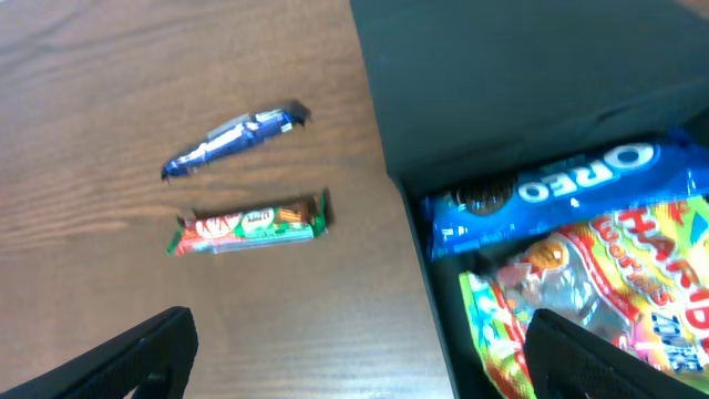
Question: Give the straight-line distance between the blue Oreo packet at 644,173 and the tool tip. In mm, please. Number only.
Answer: 219

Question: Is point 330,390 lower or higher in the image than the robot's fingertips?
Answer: lower

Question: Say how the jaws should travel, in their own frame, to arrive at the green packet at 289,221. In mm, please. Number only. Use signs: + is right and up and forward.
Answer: (-53, -67, 176)

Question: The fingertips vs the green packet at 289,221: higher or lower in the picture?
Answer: lower

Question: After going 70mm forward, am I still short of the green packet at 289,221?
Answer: yep

